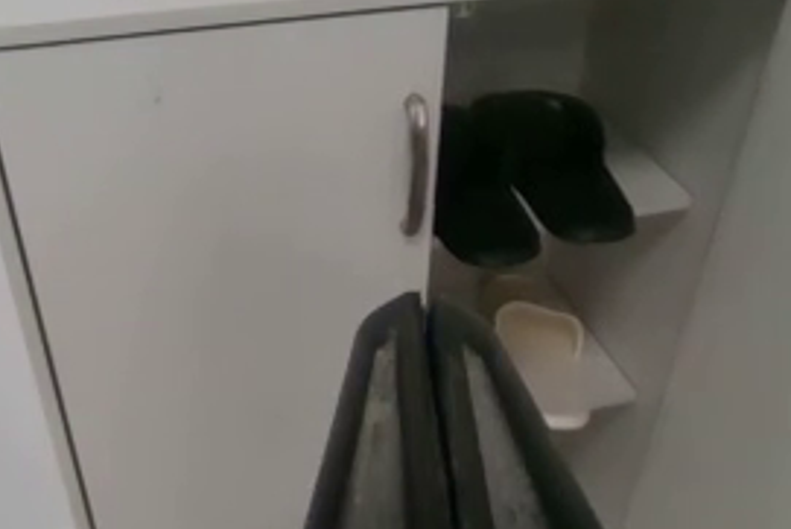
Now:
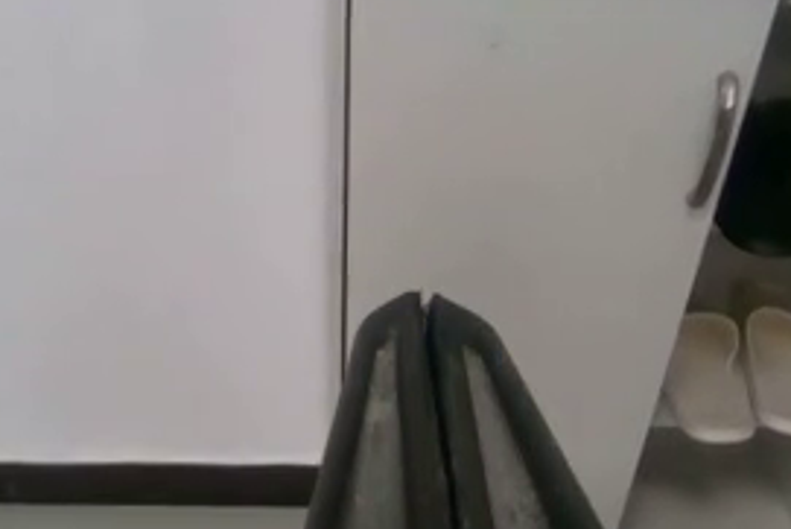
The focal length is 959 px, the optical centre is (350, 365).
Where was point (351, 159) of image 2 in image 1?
[22, 243]
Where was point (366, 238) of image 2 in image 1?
[61, 324]
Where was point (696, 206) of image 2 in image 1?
[410, 232]
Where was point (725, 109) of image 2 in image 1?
[418, 130]
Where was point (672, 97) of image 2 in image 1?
[360, 127]
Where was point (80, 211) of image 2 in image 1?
out of view
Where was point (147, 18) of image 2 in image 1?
out of view
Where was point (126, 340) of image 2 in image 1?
out of view
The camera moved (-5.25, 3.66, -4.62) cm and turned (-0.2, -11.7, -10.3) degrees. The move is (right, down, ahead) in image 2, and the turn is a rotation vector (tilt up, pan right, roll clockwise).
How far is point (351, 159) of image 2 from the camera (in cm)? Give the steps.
Same point in image 1: (22, 243)
Lens distortion: small
With the camera's turn undone = (22, 243) rotated by (0.2, 11.7, 10.3) degrees = (254, 208)
Disparity in x = 254 - 351 = -97 px
Pixels from centre = 254 - 350 = -96 px
Depth = (focal length * move right - pixels from centre * move ahead) / disparity = (959 * (-5.25) - (-96) * (-4.62)) / (-97) = (-5034.75 - 443.52) / (-97) = -5478.27 / (-97) = 56.5 cm
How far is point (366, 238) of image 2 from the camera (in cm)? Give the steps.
Same point in image 1: (61, 324)
Lens distortion: small
With the camera's turn undone = (61, 324) rotated by (0.2, 11.7, 10.3) degrees = (276, 290)
Disparity in x = 276 - 366 = -90 px
Pixels from centre = 276 - 350 = -74 px
Depth = (focal length * move right - pixels from centre * move ahead) / disparity = (959 * (-5.25) - (-74) * (-4.62)) / (-90) = (-5034.75 - 341.88) / (-90) = -5376.63 / (-90) = 59.7 cm
